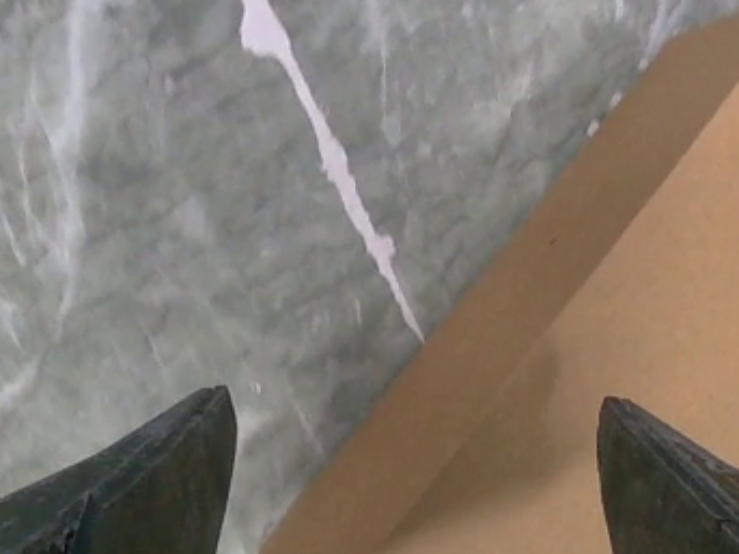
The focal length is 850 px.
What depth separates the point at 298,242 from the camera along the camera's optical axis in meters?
0.209

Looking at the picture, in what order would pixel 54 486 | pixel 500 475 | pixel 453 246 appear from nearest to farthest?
1. pixel 54 486
2. pixel 500 475
3. pixel 453 246

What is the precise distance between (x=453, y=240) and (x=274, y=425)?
65 millimetres

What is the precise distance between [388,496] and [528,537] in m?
0.030

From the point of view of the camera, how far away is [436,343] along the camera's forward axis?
21.1 centimetres

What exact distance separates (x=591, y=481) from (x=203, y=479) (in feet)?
0.275

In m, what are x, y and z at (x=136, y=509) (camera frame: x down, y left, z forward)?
(0.027, 0.027, 0.099)

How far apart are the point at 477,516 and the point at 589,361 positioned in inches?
1.52

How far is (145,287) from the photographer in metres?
0.200

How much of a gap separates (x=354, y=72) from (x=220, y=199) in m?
0.046

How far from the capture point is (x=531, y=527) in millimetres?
167

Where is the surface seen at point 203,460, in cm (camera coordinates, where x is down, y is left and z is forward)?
(2.7, 2.4, 12.5)

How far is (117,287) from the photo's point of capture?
19.8 centimetres

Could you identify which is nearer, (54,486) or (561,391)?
(54,486)

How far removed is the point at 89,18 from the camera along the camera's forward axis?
196 millimetres

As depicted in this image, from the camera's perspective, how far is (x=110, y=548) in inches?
3.57

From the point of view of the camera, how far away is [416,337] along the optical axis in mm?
217

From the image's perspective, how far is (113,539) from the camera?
3.60 inches

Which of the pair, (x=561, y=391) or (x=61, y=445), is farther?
(x=61, y=445)

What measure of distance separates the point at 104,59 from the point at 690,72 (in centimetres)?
13.9

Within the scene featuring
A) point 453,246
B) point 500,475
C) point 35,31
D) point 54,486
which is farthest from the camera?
point 453,246

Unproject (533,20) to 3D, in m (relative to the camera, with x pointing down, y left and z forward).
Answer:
(-0.068, -0.043, 0.223)

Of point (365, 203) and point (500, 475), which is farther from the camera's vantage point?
point (365, 203)
